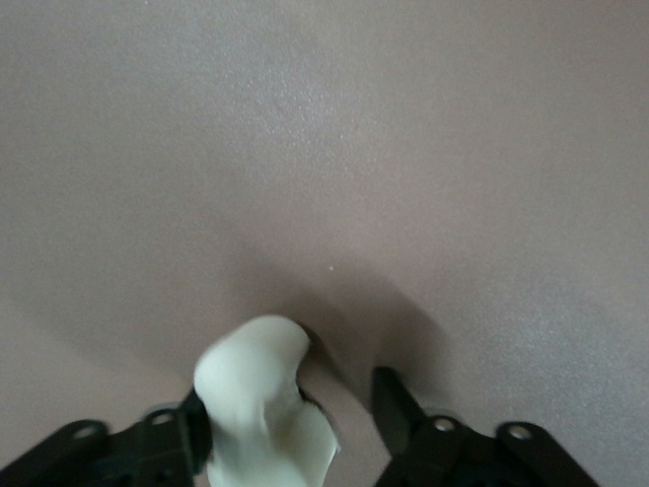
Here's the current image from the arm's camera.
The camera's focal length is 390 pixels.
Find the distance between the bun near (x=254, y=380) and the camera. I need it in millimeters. 118 millimeters.
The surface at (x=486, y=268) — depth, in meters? 0.140 meters.
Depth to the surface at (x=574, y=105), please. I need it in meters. 0.131 meters.
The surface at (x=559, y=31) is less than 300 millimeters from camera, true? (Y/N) Y.
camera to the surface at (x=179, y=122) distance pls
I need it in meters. 0.147 meters.
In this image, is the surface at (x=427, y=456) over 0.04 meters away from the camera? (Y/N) Y.
